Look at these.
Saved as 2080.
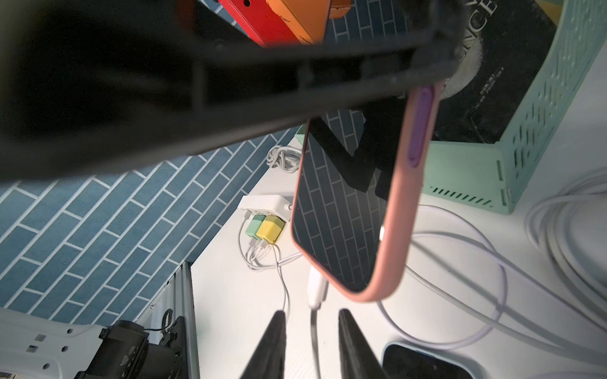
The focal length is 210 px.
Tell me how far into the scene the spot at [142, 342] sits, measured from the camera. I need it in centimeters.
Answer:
I'd say 34.1 centimeters.
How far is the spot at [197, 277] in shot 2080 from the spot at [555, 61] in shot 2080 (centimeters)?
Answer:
Approximately 66.9 centimeters.
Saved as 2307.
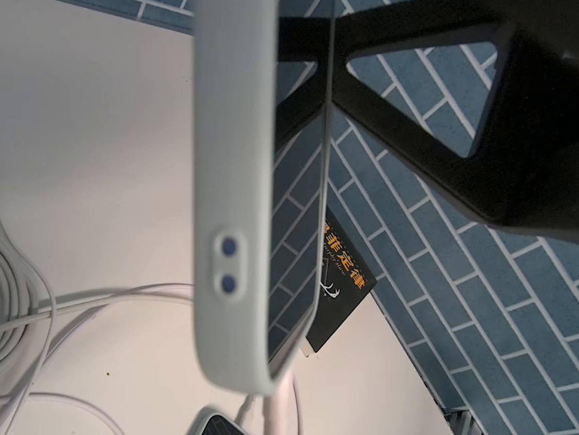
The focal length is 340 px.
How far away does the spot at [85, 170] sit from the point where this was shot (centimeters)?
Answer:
Close to 31.2 centimeters.
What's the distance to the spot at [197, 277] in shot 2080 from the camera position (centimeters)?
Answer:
Looks like 53.5 centimeters.
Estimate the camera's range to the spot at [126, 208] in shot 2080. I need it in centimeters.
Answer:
The depth is 52.8 centimeters.
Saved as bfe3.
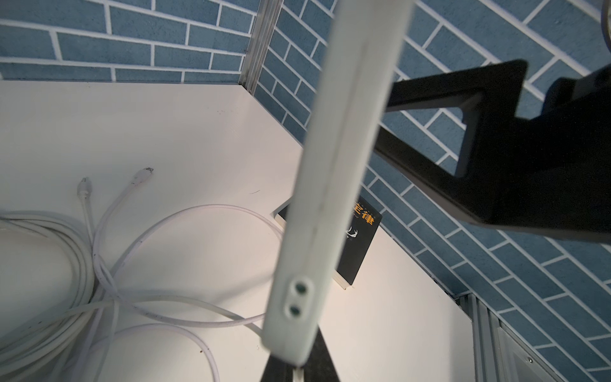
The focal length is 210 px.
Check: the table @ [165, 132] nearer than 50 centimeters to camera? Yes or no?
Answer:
Yes
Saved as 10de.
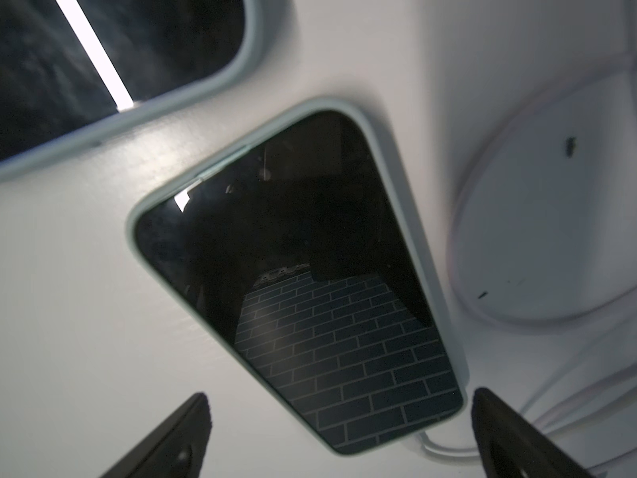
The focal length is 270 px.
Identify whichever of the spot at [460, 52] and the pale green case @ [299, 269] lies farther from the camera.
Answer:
Probably the pale green case @ [299, 269].
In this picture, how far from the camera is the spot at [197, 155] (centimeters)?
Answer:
I'd estimate 8.0 centimeters.
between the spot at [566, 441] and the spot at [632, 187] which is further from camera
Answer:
My answer is the spot at [566, 441].
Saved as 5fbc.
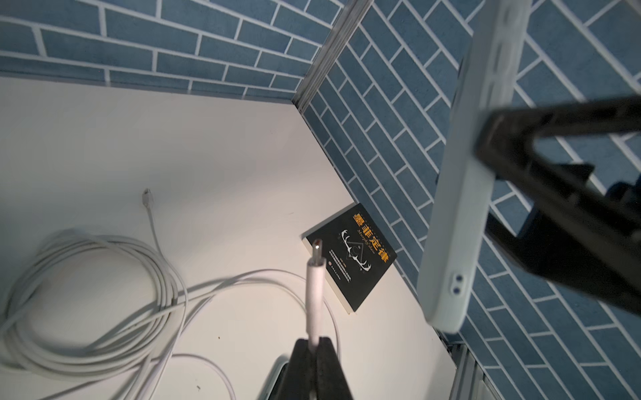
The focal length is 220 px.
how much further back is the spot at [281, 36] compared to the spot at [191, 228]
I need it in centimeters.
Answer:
Estimated 16.9 centimeters.
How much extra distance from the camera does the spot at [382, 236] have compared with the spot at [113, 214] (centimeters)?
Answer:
25.8 centimeters.
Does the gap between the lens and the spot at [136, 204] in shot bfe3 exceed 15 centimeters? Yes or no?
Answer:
Yes
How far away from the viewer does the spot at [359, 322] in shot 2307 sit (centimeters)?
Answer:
It's roughly 47.9 centimeters from the lens.
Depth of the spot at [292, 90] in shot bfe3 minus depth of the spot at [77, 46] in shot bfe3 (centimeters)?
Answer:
Estimated 20.7 centimeters.
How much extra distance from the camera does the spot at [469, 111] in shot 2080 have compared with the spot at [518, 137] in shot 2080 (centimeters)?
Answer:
Just about 3.3 centimeters.
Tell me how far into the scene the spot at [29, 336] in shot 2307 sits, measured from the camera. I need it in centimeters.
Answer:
Depth: 21.6 centimeters.
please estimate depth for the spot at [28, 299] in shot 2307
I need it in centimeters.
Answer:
The depth is 22.9 centimeters.
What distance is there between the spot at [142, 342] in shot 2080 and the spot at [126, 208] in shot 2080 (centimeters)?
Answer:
That's roughly 32.4 centimeters.
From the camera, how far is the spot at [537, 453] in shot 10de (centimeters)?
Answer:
About 5.9 centimeters from the camera.
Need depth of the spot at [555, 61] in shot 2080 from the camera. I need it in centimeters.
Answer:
The camera is 17.7 centimeters from the spot at [555, 61] in shot 2080.
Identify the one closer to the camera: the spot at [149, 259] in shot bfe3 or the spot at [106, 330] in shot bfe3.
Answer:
Going with the spot at [106, 330] in shot bfe3.
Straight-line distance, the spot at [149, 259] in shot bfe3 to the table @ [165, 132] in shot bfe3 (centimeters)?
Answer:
approx 18.9 centimeters
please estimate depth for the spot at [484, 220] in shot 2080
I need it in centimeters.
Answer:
It's roughly 21.8 centimeters from the lens.
